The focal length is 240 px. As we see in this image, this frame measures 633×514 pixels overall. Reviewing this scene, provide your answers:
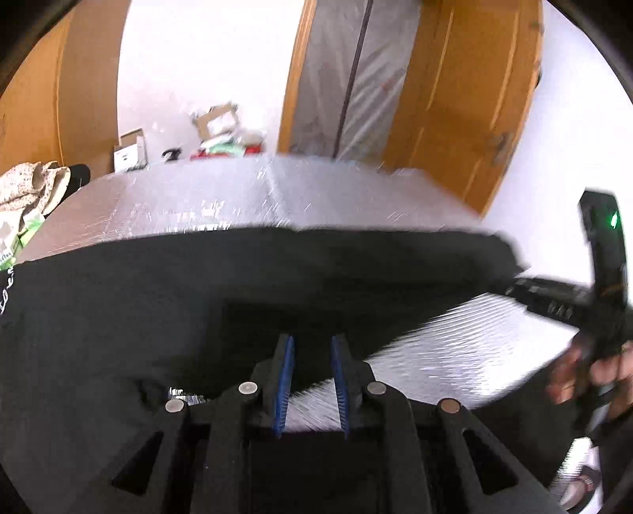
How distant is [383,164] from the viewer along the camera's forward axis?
166.8 cm

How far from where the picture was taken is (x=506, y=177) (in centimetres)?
71.6

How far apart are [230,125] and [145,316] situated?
1114 mm

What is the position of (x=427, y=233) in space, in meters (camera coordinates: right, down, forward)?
(0.164, -0.063, 0.320)

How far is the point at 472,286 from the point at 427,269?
6.9cm

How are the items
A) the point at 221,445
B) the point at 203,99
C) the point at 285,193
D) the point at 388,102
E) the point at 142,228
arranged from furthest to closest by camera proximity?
1. the point at 388,102
2. the point at 203,99
3. the point at 285,193
4. the point at 142,228
5. the point at 221,445

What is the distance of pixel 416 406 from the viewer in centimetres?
7.0

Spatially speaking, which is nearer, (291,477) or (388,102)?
(291,477)

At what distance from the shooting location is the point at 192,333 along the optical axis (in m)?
0.16

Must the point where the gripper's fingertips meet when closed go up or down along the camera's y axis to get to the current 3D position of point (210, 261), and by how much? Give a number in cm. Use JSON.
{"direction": "up", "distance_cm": 4.9}

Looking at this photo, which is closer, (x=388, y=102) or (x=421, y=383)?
(x=421, y=383)

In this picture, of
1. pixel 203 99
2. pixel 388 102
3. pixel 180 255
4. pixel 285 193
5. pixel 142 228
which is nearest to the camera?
pixel 180 255

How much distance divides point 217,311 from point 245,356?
0.04 meters

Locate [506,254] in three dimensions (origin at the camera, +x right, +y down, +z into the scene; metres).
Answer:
(0.350, -0.042, 0.339)

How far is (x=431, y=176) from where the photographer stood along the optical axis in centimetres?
116.6

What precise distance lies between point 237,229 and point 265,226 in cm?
3.1

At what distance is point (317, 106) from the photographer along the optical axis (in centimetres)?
129.7

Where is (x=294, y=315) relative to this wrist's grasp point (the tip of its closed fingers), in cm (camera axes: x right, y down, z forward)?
(-1.5, -0.6, 5.4)

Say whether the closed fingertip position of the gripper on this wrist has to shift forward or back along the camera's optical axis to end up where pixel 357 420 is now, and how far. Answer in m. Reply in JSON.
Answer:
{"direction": "back", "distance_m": 0.063}

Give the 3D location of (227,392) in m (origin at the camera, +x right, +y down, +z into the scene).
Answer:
(-0.031, 0.041, 0.075)

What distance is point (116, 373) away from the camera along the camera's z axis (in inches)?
4.59

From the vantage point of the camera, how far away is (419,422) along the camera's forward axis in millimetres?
63

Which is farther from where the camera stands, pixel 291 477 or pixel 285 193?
pixel 285 193

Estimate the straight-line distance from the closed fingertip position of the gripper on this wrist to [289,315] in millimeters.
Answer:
57

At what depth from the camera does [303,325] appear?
0.18 metres

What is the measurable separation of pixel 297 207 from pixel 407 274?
168mm
